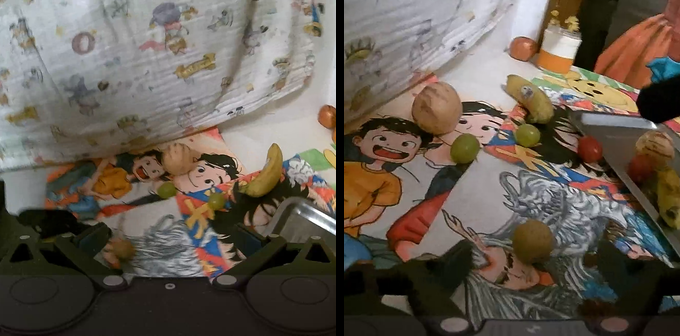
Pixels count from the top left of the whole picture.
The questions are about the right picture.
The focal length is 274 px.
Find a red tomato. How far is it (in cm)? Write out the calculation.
Location: (589, 149)
Edge pixels: (577, 149), (602, 149)
Apparent size = 602 - 577 = 25 px
Real size ≈ 2.8 cm
Distance = focal length * real size / apparent size = 274 * 2.8 / 25 = 30.7 cm
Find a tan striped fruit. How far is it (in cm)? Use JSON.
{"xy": [655, 144], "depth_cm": 29.5}
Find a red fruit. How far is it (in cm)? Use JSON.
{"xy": [639, 169], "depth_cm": 28.5}
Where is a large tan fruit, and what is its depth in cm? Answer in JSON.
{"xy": [436, 107], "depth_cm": 23.5}
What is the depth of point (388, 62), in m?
0.217
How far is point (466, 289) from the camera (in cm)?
14.0
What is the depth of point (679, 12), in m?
0.662
